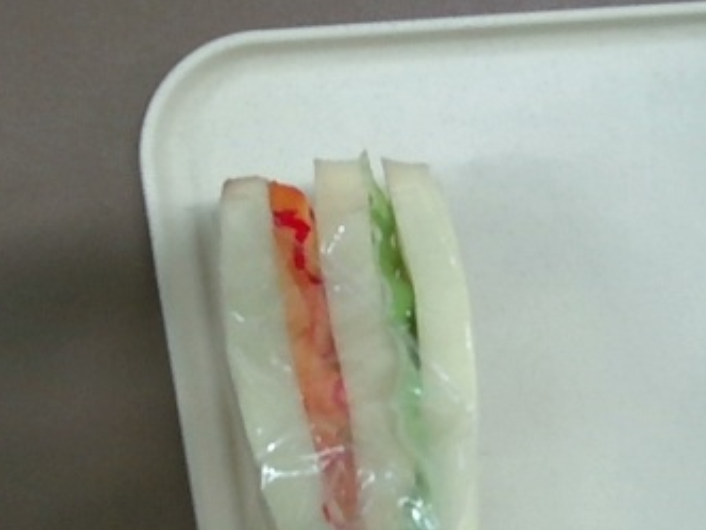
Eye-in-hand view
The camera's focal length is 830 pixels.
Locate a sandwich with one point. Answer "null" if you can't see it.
[351, 420]
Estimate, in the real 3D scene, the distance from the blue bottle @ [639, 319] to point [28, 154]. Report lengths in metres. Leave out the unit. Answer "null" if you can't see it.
null
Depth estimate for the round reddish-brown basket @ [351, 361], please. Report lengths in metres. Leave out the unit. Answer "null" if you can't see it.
null
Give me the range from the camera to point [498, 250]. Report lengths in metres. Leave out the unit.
0.247
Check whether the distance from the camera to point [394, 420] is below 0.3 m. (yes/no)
Yes.
